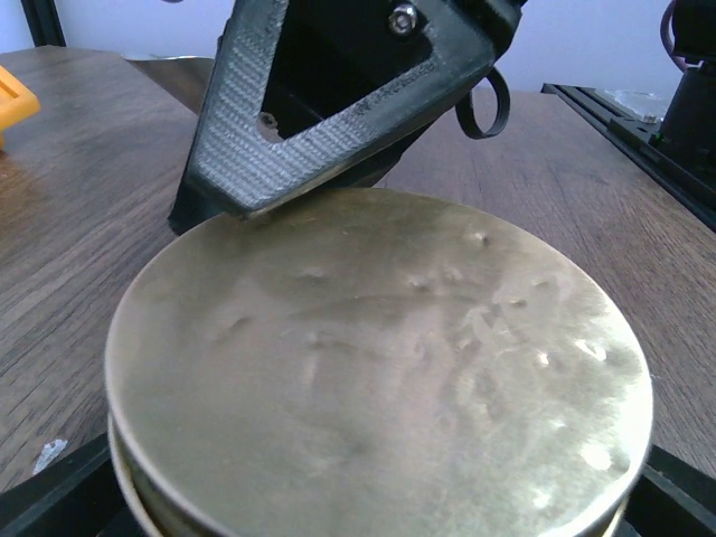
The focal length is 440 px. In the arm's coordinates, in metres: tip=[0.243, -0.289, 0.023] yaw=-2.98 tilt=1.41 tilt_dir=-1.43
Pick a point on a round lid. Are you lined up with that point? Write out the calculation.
Round lid: pixel (356, 363)
Going straight down, the gripper lands at: (365, 432)
Error right in the image ≈ -0.005 m
Error up in the image ≈ -0.010 m, ignoring height (the point only appears above the landing spot because of the viewpoint)
Image right, in the arm's axes = (cos(yaw), sin(yaw)) = (cos(-2.98), sin(-2.98)) = (-0.987, -0.161)
Image up, in the arm's axes = (-sin(yaw), cos(yaw)) = (0.161, -0.987)
Move = error right × image right + error up × image up = -0.005 × (-0.987, -0.161) + (-0.010) × (0.161, -0.987) = (0.003, 0.011) m
New position = tip + move = (0.243, -0.289) + (0.003, 0.011) = (0.246, -0.278) m
Length of the move = √(0.003² + 0.011²) = 0.011 m
Lined up (within 0.02 m)? 0.011 < 0.02, so yes
